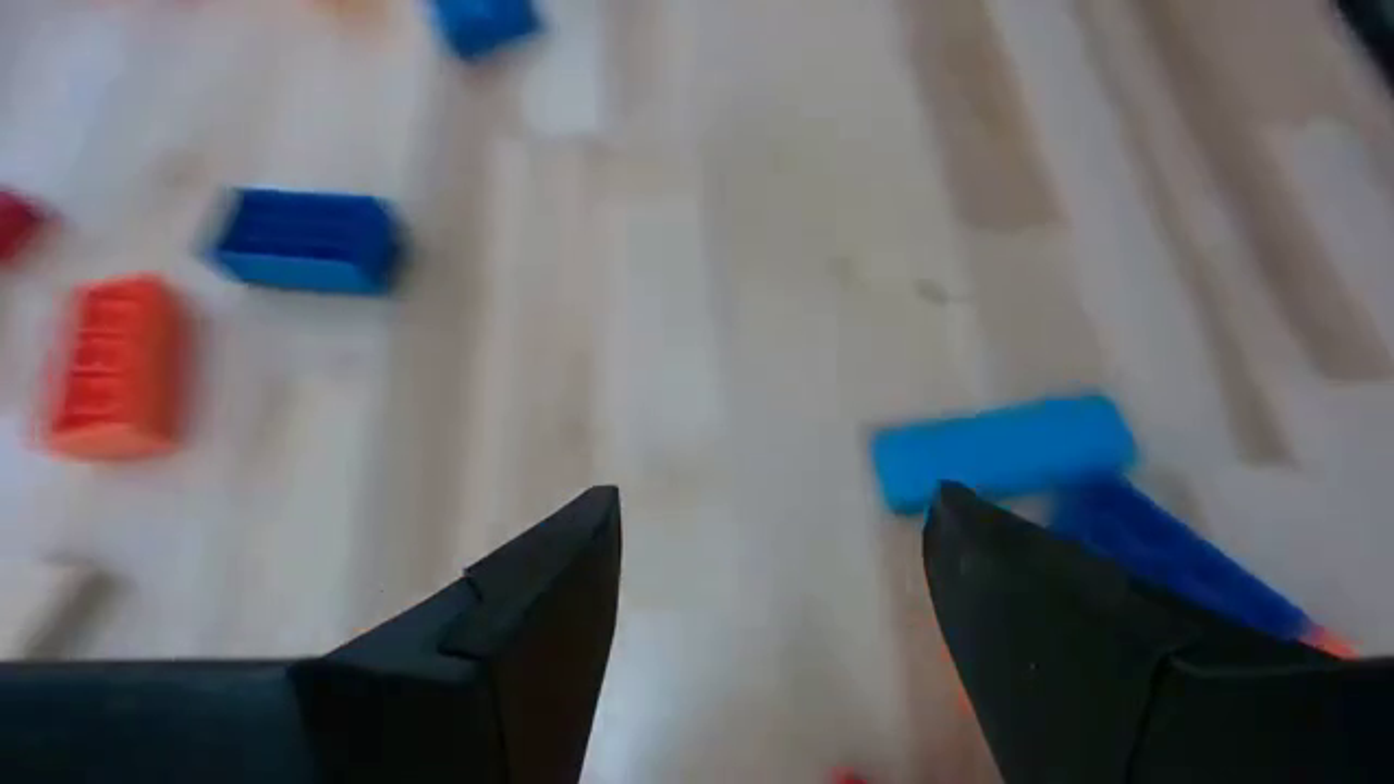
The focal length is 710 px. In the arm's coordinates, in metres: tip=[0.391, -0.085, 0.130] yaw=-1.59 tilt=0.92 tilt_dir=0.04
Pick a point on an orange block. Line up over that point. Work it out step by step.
Orange block: at (114, 421)
Where the gripper would land: (771, 672)
Offset right in the picture ≈ -0.213 m
Offset up in the picture ≈ 0.075 m
Picture right, in the arm's axes = (cos(yaw), sin(yaw)) = (cos(-1.59), sin(-1.59)) = (-0.019, -1.000)
Picture up, in the arm's axes = (-sin(yaw), cos(yaw)) = (1.000, -0.019)
Move = offset right · picture right + offset up · picture up = -0.213 · (-0.019, -1.000) + 0.075 · (1.000, -0.019) = (0.079, 0.212) m
Target = tip + move = (0.391, -0.085) + (0.079, 0.212) = (0.470, 0.127) m
Length of the move = √(0.079² + 0.212²) = 0.226 m
Lined up to begin with (within 0.02 m)? 0.226 ≥ 0.02, so no
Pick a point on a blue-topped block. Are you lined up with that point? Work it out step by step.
Blue-topped block: at (301, 240)
Where the gripper would land: (771, 672)
Offset right in the picture ≈ -0.167 m
Offset up in the picture ≈ 0.147 m
Picture right, in the arm's axes = (cos(yaw), sin(yaw)) = (cos(-1.59), sin(-1.59)) = (-0.019, -1.000)
Picture up, in the arm's axes = (-sin(yaw), cos(yaw)) = (1.000, -0.019)
Move = offset right · picture right + offset up · picture up = -0.167 · (-0.019, -1.000) + 0.147 · (1.000, -0.019) = (0.150, 0.164) m
Target = tip + move = (0.391, -0.085) + (0.150, 0.164) = (0.541, 0.079) m
Length of the move = √(0.150² + 0.164²) = 0.222 m
Lined up (within 0.02 m)? 0.222 ≥ 0.02, so no
